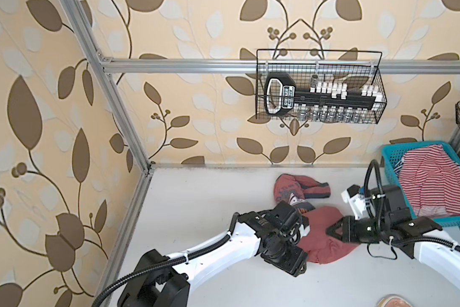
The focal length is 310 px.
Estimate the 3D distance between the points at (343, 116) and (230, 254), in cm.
55.8
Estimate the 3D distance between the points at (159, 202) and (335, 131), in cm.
69.6
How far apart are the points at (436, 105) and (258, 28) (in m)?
0.645
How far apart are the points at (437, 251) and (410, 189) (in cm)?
58.6
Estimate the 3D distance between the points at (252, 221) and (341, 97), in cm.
44.5
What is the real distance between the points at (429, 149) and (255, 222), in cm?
84.1
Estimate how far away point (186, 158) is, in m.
1.246
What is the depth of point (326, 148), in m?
1.205
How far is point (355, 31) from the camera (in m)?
0.871
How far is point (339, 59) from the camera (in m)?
0.929
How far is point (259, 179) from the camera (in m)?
1.220
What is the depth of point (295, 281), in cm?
92.9
